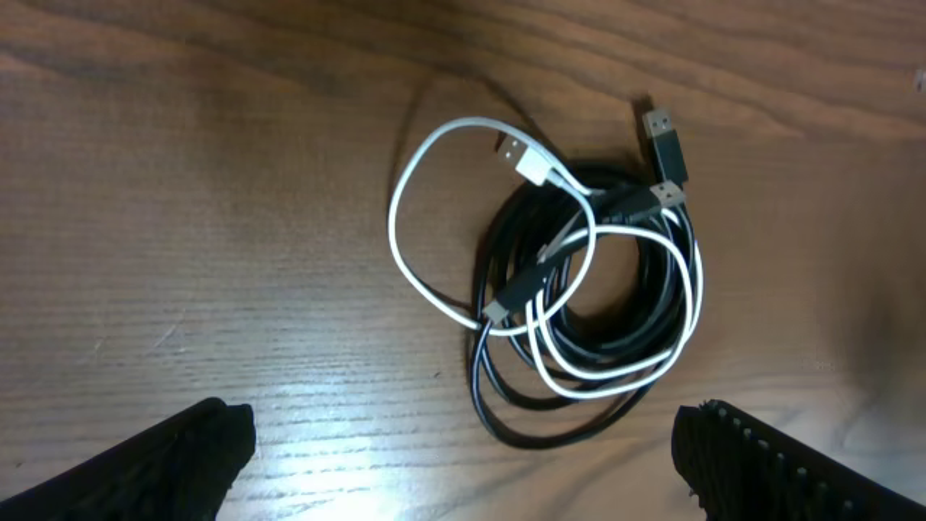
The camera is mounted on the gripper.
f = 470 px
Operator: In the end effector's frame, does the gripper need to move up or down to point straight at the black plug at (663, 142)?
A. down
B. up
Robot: B. up
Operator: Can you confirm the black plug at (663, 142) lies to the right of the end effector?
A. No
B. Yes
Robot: B. Yes
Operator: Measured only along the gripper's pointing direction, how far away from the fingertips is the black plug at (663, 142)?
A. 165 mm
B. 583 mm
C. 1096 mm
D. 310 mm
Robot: A. 165 mm
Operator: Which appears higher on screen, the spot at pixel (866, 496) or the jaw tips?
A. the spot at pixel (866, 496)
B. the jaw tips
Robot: B. the jaw tips
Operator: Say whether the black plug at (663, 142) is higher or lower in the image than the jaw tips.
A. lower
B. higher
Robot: B. higher
